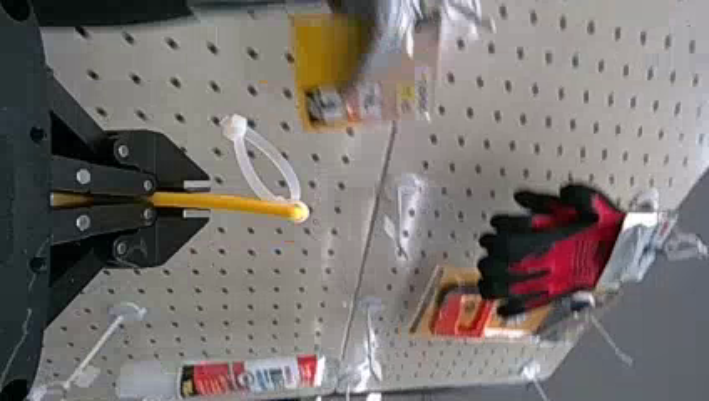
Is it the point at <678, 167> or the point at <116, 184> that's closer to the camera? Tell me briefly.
That would be the point at <116, 184>.
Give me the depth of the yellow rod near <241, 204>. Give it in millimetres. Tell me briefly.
It's about 133 millimetres away.
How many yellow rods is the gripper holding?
The gripper is holding one yellow rod.
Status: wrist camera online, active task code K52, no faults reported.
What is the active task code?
The active task code is K52.
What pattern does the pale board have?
It has rows of small, dark, evenly spaced holes.
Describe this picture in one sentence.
A black gripper holds a yellow rod near a white loop, in front of a pale pegboard with packaged goods and a red and black glove hanging on it.
